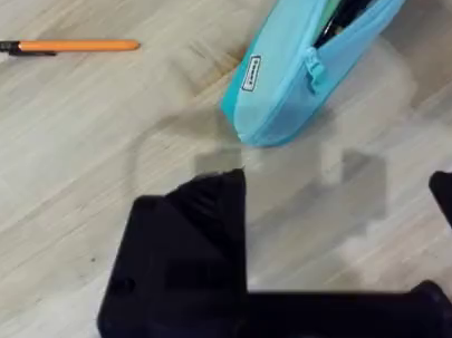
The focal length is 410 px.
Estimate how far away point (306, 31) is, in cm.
31.7
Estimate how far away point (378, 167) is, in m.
0.41
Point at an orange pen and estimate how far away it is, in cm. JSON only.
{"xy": [20, 47], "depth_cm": 39.2}
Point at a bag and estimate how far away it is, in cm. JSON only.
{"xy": [290, 73], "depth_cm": 32.1}
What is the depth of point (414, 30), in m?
0.41
